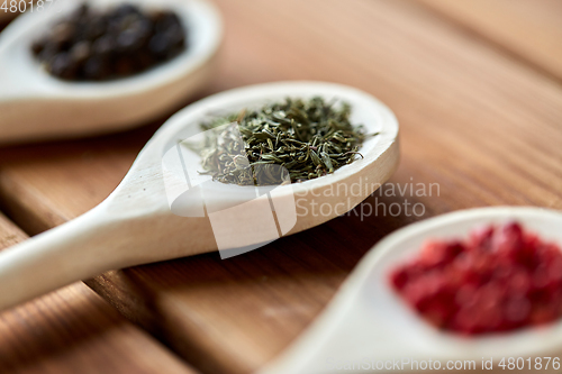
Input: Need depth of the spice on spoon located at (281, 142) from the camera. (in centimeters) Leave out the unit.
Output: 17.4
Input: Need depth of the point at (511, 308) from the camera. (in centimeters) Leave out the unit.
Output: 14.0
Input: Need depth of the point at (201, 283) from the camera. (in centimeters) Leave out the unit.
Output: 16.5
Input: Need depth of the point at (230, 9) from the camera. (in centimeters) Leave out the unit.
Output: 26.0
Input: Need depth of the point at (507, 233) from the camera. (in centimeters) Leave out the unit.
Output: 14.8
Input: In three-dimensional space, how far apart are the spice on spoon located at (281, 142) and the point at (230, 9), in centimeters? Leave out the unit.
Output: 10.2
